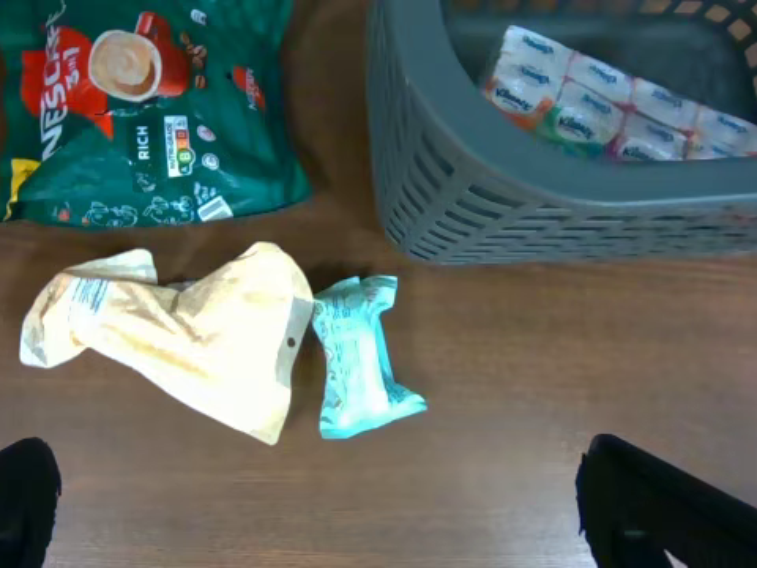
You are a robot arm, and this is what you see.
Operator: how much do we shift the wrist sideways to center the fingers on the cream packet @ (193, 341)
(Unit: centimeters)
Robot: Maybe 10.7 cm left.
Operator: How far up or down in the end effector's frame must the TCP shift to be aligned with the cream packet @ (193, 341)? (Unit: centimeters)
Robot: It's 13.3 cm down.
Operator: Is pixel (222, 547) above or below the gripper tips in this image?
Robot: In the image, pixel (222, 547) is below the gripper tips.
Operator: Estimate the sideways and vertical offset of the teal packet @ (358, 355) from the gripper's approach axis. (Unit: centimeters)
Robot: Move the gripper 1.6 cm right and 14.0 cm down.
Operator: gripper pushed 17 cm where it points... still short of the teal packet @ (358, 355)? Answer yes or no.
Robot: yes
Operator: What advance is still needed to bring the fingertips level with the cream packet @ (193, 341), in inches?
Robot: About 10.0 in.
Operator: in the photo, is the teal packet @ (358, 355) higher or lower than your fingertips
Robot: In the photo, the teal packet @ (358, 355) appears higher than the fingertips.
